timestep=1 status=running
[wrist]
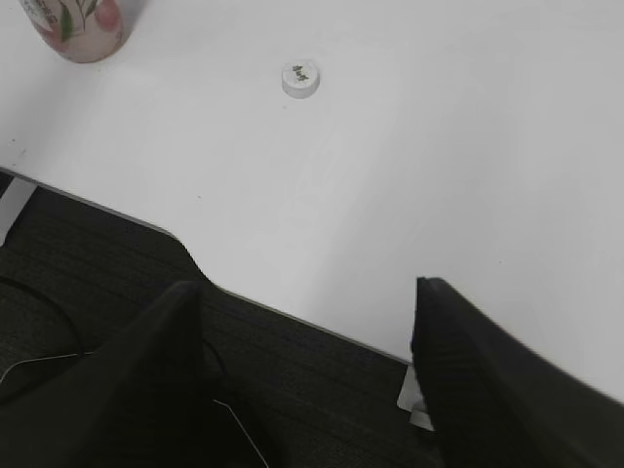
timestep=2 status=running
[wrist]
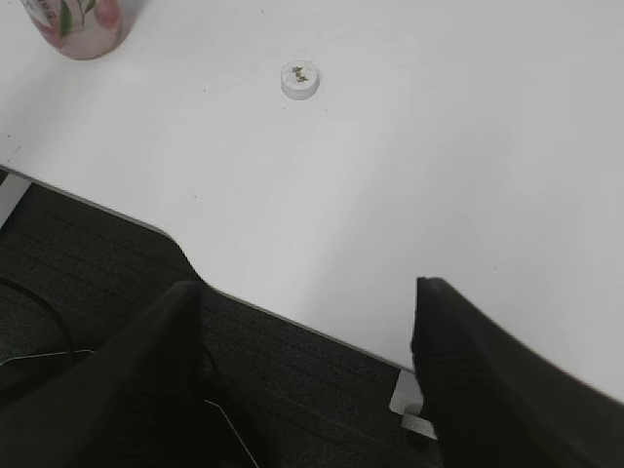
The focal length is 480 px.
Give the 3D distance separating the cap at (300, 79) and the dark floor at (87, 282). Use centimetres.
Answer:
93.9 cm.
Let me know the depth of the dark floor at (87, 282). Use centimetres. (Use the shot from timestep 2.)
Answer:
111.3 cm.
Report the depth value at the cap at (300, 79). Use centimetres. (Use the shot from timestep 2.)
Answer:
37.1 cm.
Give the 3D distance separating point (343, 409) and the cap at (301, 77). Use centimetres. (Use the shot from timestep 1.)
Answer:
82.3 cm.
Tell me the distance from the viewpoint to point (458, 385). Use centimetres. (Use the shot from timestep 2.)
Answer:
9.2 cm.
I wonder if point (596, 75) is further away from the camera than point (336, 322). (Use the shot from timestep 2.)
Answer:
Yep.
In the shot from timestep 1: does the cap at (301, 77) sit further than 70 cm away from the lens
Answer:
Nope.
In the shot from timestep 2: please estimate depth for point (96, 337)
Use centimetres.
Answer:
107.1 cm.
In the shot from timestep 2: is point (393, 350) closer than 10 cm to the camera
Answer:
Nope.
